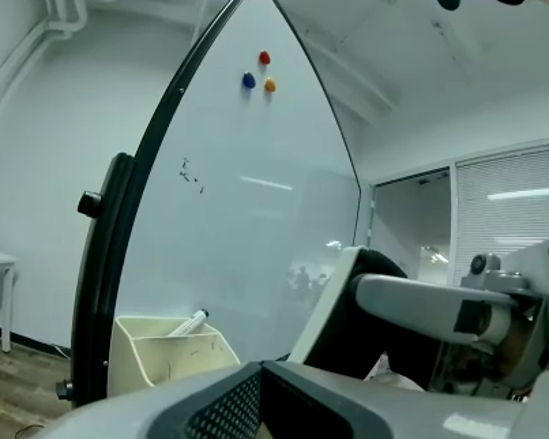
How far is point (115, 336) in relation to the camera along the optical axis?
0.486ft

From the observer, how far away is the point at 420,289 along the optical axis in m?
0.090

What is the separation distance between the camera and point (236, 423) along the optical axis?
59mm

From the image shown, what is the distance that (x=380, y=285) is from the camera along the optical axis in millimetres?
104

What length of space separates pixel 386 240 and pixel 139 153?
9.381 feet

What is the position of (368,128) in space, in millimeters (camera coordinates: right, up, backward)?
(1361, 1349, -2894)

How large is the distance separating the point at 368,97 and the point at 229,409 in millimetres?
3442

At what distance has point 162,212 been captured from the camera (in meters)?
0.222

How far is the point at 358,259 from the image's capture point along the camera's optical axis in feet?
0.413

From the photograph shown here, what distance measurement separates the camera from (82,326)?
5.03 inches

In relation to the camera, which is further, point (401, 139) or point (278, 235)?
point (401, 139)

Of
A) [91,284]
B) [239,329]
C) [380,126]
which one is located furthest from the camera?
[380,126]

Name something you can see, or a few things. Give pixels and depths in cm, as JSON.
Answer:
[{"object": "box", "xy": [170, 348], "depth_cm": 16.8}, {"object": "eraser", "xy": [352, 315], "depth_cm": 11.3}]

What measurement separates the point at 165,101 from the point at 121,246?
17.6cm

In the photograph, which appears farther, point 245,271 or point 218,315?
point 245,271

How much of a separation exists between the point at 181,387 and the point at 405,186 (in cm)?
324.1

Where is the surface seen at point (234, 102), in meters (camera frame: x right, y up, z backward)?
(-0.060, 0.192, -0.322)

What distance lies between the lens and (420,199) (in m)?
2.654
